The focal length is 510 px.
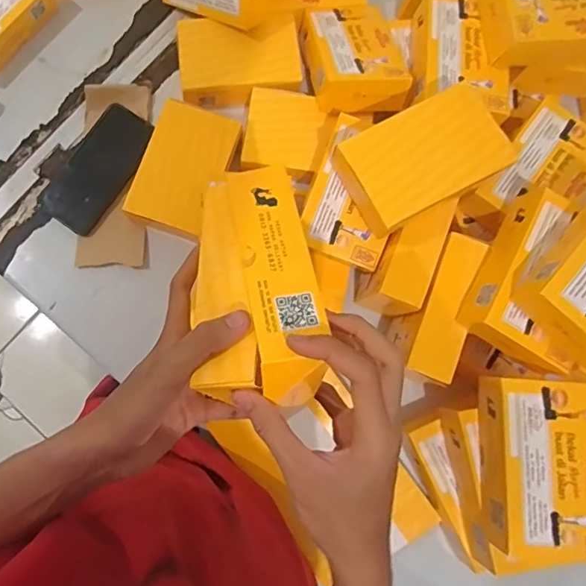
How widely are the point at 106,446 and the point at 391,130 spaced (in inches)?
16.09

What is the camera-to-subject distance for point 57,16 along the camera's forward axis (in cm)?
66.7

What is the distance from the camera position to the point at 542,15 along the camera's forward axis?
601 mm

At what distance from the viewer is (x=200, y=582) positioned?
36.6cm

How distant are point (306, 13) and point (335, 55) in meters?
0.11

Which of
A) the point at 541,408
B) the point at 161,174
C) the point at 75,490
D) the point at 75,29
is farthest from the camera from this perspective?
the point at 75,29

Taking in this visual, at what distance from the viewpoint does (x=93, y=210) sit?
63.8cm

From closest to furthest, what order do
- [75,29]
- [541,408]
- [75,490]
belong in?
1. [75,490]
2. [541,408]
3. [75,29]

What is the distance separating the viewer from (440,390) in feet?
2.17

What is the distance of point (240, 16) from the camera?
624 millimetres

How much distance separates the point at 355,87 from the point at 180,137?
0.718 feet

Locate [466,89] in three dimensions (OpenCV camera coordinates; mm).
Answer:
(183, -220, 564)

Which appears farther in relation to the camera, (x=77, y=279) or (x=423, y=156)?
(x=77, y=279)

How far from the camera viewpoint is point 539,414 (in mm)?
528

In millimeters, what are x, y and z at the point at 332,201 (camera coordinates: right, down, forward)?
(43, -106, 589)

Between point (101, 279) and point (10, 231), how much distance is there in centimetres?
14.1

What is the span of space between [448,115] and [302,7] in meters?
0.28

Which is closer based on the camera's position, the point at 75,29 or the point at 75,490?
the point at 75,490

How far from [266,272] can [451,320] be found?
0.977ft

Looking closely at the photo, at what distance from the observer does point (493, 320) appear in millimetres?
527

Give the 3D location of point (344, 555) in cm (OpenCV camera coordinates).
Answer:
(2.8, 15.6, 32.6)

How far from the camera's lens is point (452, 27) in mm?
638

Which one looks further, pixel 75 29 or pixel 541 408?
pixel 75 29
